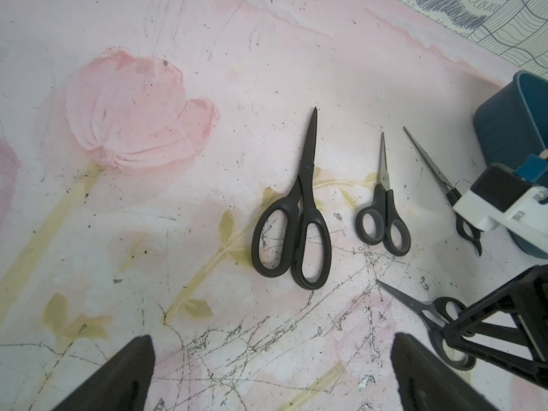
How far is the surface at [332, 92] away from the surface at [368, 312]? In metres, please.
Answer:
0.225 m
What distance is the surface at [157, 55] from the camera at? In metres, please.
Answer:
0.229 m
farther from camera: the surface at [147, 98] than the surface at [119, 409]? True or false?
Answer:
True
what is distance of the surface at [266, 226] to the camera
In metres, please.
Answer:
0.214 m
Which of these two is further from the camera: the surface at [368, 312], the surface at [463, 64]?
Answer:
The surface at [463, 64]
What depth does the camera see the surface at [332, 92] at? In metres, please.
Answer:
0.297 m
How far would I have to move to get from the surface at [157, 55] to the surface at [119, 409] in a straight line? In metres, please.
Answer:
0.246 m
